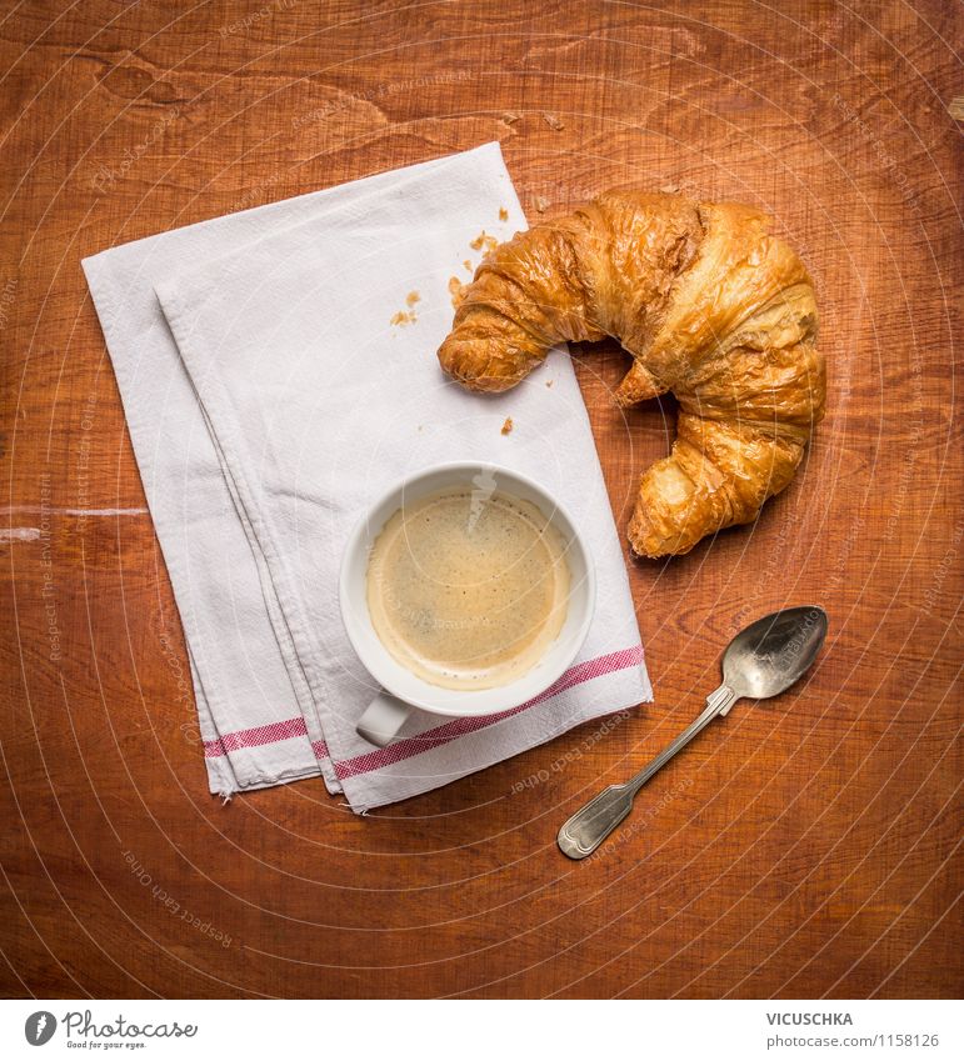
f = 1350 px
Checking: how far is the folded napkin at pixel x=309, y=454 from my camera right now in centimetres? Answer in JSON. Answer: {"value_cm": 51.9}
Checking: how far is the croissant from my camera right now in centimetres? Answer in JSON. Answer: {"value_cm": 49.4}
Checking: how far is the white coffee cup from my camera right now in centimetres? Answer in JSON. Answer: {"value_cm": 48.8}
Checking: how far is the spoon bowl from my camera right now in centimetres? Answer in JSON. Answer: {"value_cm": 52.5}
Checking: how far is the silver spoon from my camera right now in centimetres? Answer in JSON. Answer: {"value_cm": 52.5}
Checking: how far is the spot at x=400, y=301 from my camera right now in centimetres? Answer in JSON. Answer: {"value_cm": 52.1}
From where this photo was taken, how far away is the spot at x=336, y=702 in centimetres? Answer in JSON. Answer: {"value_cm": 51.8}
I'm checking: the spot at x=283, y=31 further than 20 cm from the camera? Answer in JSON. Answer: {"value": true}
